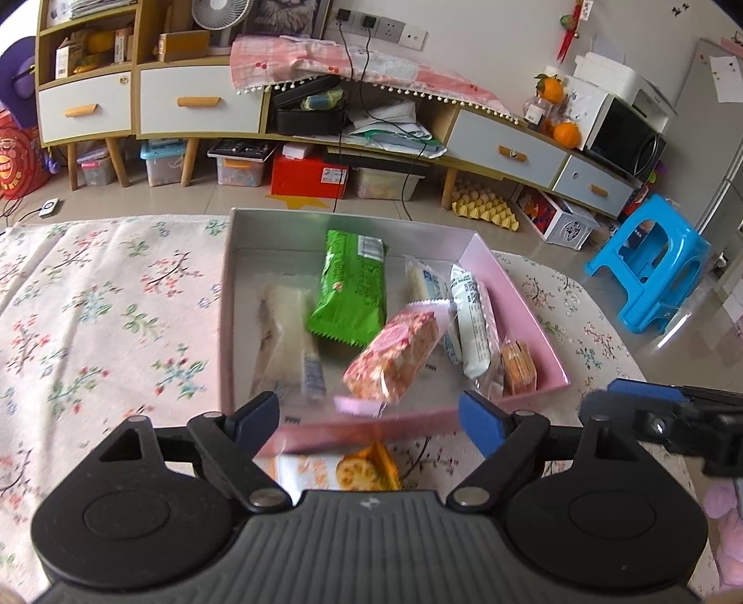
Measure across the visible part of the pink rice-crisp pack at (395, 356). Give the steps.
Physical size: about 3.4 cm
Opposite edges: (372, 341), (417, 371)
Size in pixels = sqrt((417 - 372)^2 + (371 - 341)^2) = 54 px
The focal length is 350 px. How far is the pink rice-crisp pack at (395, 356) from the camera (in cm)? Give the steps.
Distance from the camera = focal length * physical size / size in pixels = 350 * 3.4 / 54 = 22.0 cm
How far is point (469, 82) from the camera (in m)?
0.876
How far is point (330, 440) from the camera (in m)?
0.188
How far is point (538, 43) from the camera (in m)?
0.889
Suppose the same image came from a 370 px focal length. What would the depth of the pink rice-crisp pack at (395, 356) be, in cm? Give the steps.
Distance from the camera = focal length * physical size / size in pixels = 370 * 3.4 / 54 = 23.3 cm
